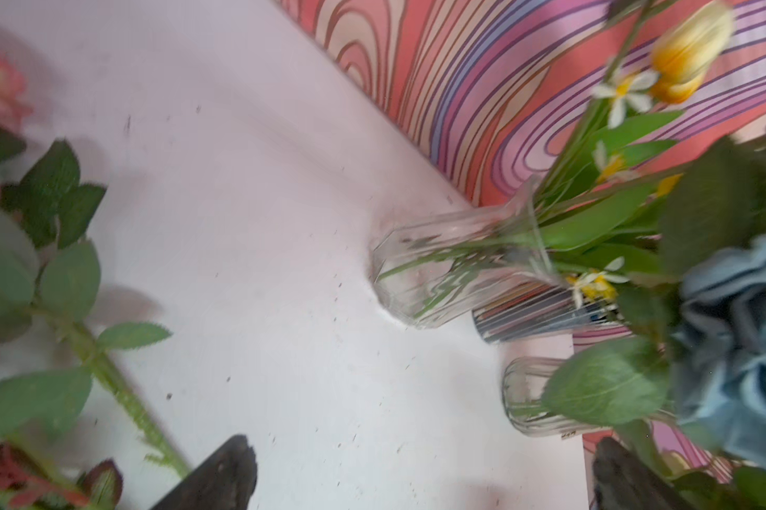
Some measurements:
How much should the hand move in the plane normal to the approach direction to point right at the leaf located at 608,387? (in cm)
Go 8.1 centimetres to the right and 2.5 centimetres down.

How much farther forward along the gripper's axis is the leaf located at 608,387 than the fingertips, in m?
0.047 metres from the fingertips.

